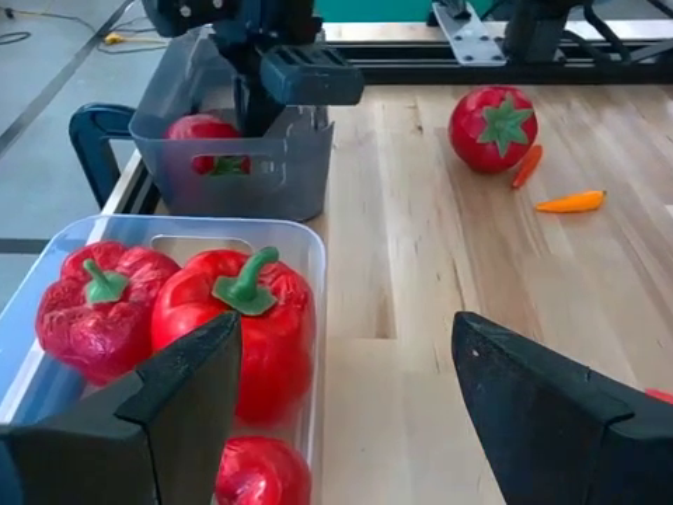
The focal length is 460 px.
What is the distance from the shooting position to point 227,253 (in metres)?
0.216

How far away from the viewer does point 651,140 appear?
435 millimetres

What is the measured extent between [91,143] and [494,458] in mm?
424

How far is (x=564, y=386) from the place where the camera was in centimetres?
7.0

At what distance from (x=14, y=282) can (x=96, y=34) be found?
85.03 inches

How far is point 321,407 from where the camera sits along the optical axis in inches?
9.80

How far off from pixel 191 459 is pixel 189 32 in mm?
430

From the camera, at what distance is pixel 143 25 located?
2974 millimetres

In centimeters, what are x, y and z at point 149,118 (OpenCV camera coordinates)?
(-14.0, -10.0, 33.1)

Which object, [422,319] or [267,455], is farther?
[422,319]

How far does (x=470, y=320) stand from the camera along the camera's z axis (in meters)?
0.100

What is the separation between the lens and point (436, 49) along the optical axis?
0.533m

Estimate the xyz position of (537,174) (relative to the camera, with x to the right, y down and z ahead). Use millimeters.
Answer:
(172, -67, 398)

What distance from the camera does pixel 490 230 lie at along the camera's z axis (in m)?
0.348

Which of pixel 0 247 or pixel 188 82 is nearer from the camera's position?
pixel 188 82

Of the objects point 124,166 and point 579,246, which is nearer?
point 579,246

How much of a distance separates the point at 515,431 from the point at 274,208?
27.3 centimetres
